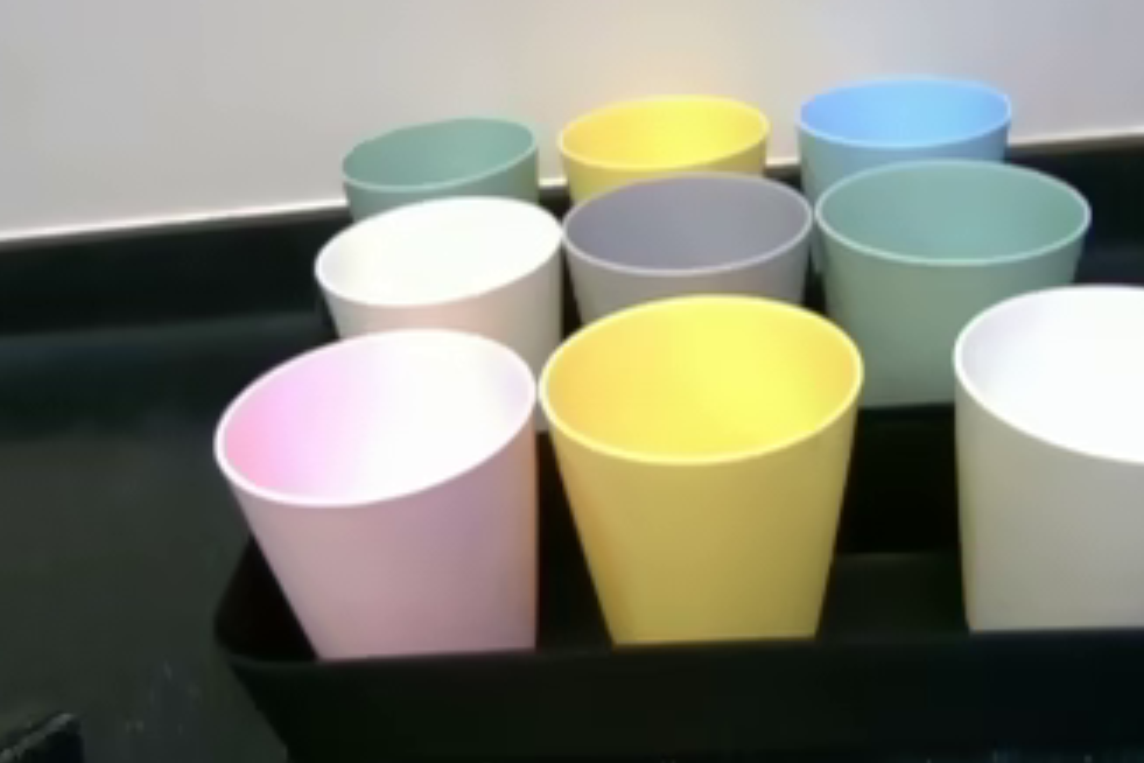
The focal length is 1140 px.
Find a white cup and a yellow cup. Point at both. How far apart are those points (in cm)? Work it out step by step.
White cup: at (1138, 397), depth ≈ 27.5 cm
Yellow cup: at (704, 386), depth ≈ 30.2 cm
Difference across the image ≈ 10.3 cm
Depth difference = 30.2 - 27.5 = 2.7 cm
Distance = sqrt(difference across the image^2 + depth difference^2) = sqrt(10.3^2 + 2.7^2) = 10.6 cm
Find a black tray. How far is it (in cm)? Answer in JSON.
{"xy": [907, 684], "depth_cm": 26.5}
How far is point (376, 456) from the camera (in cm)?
30.4
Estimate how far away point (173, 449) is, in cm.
43.6
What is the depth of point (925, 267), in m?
0.310
